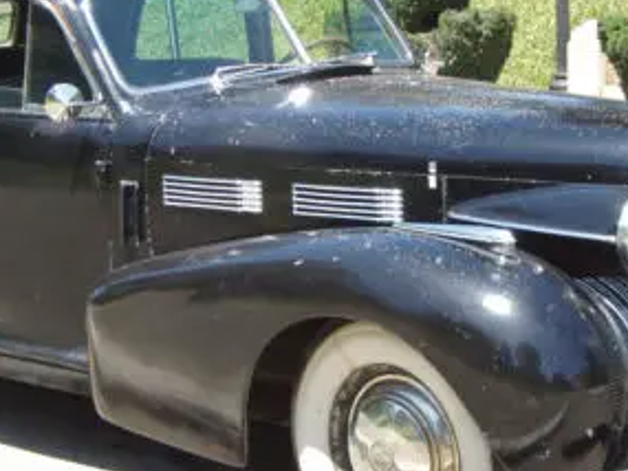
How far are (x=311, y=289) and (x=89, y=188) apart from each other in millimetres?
1335

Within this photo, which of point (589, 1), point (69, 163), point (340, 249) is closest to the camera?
point (340, 249)

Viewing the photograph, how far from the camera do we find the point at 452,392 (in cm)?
431

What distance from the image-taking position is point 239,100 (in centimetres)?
546

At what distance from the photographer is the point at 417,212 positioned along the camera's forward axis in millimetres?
4776

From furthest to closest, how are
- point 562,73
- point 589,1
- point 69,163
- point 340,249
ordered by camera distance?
point 589,1, point 562,73, point 69,163, point 340,249

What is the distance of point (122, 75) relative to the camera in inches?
220

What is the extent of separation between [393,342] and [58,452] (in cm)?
216

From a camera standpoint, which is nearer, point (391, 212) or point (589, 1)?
point (391, 212)

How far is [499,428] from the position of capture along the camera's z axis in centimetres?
413

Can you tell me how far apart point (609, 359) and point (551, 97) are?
4.02 feet

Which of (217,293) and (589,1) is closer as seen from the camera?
(217,293)

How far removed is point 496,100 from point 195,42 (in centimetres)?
127

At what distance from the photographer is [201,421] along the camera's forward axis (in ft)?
16.0

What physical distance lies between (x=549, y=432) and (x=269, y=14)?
2.37 m

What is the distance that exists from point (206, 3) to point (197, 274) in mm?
1358

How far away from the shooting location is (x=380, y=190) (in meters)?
4.83

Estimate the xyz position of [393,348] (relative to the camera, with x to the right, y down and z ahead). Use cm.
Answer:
(23, 32, 445)

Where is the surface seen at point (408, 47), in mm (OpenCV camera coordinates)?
(388, -772, 6411)

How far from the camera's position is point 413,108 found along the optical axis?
5010 millimetres

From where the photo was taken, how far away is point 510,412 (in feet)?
13.5

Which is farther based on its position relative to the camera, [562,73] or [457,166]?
[562,73]

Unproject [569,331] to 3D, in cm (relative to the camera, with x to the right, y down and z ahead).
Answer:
(67, 25, 412)
